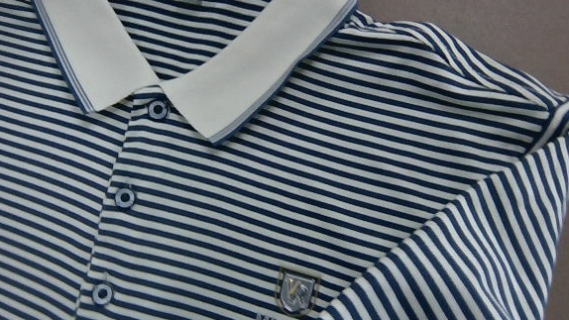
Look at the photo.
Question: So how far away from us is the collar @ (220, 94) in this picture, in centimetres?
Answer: 24.7 cm

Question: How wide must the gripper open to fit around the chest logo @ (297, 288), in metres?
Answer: 0.020 m

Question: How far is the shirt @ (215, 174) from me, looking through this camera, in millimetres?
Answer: 242 mm

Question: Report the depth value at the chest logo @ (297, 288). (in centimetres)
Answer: 22.4 cm

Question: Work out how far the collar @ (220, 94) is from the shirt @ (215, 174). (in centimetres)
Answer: 4.3 cm

